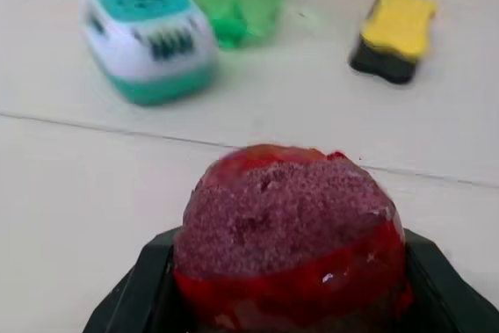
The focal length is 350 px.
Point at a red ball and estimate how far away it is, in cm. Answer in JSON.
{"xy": [291, 242], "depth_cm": 6.3}
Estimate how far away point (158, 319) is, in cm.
6.2
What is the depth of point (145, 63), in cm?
16.2
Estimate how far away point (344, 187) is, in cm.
6.8
